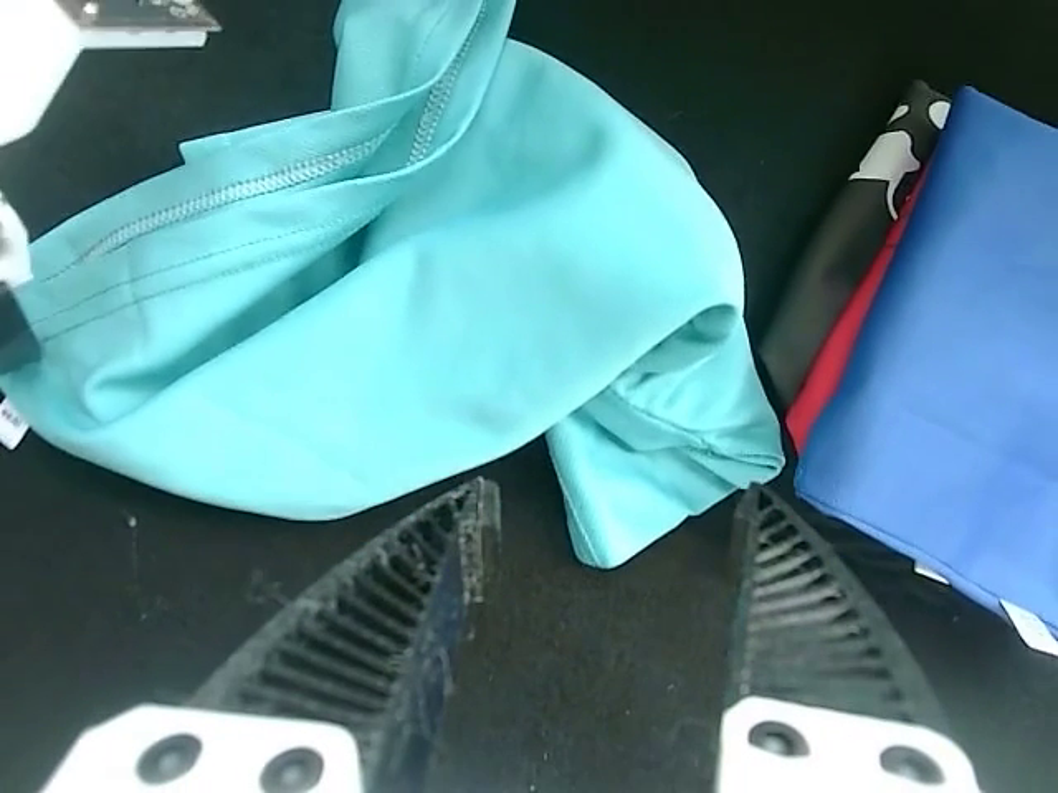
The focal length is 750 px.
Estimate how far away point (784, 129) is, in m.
0.300
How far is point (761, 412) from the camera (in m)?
0.268
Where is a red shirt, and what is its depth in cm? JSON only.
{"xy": [843, 347], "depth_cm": 26.6}
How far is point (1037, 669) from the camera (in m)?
0.314
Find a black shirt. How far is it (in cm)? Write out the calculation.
Pixel: (827, 266)
Opposite edges: (770, 377), (933, 90)
Apparent size = √((933 - 770)² + (377 - 90)²) = 330 px
True size ≈ 12.9 cm
Depth = focal length · true size / apparent size = 750 · 12.9 / 330 = 29.3 cm
